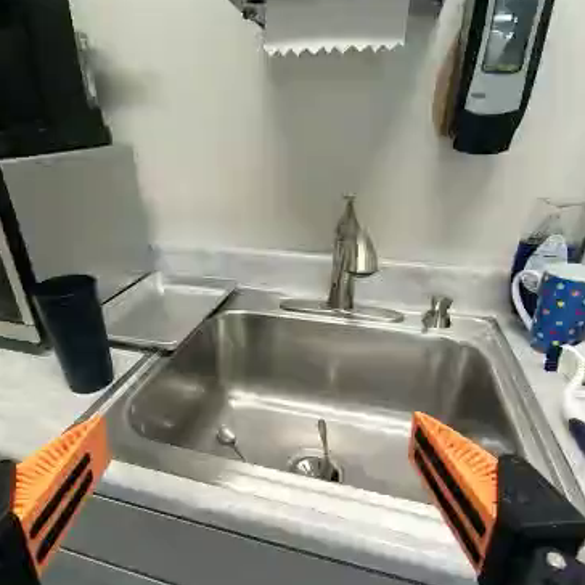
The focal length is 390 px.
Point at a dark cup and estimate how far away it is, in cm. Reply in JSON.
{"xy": [68, 298], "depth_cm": 51.4}
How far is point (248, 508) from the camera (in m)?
0.415
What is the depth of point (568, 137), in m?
0.665
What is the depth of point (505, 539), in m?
0.113
